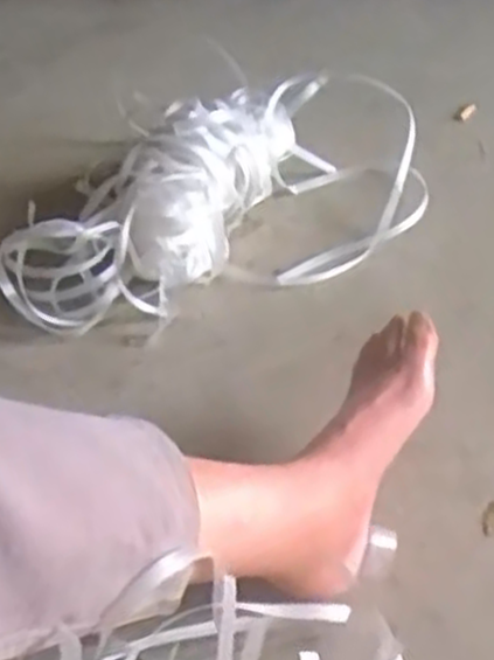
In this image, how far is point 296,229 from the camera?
38.25 inches

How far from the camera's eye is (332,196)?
1004mm

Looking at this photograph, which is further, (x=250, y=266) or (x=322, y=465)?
(x=250, y=266)

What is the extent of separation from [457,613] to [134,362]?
0.355 m

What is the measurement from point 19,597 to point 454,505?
363 millimetres

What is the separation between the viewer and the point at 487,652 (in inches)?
25.18

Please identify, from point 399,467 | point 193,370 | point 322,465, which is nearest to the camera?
point 322,465

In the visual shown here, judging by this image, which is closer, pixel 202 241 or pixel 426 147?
pixel 202 241

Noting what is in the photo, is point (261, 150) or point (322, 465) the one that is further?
point (261, 150)

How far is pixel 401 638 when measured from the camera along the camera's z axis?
0.652m

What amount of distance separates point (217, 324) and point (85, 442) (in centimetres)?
38.9

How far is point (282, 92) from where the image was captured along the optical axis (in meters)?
0.984

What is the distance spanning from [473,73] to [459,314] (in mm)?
453

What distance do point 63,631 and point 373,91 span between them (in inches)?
31.41

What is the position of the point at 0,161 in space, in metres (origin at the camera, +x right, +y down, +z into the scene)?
(-0.327, -0.224, 1.234)

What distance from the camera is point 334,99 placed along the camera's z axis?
3.602ft

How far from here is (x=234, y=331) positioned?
865 millimetres

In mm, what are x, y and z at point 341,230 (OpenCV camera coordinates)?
(99, -104, 960)

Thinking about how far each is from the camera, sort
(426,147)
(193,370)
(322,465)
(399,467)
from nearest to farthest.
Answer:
(322,465)
(399,467)
(193,370)
(426,147)

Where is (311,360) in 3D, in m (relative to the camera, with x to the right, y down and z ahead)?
(0.057, 0.026, 0.830)

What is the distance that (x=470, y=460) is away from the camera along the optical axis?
73.2 centimetres

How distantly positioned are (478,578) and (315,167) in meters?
0.516

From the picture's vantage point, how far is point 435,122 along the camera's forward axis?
1.085 meters
